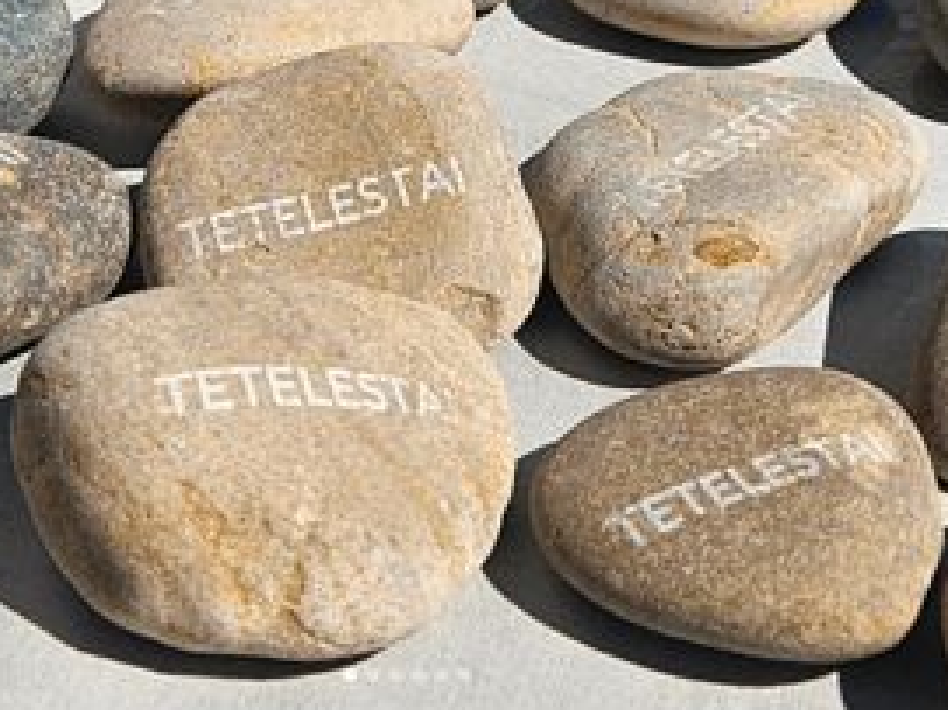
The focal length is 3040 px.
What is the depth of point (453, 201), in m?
0.523
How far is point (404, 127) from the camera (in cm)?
53.4
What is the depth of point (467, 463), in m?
0.470
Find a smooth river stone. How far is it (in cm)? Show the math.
Pixel: (264, 463)
Edge pixels: (15, 449), (512, 477)
Size in the image = √((512 - 15)² + (477 - 449)²) = 498 px
Physical size ≈ 7.6 cm
Distance = focal length · physical size / size in the image = 3040 · 7.6 / 498 = 46.4 cm
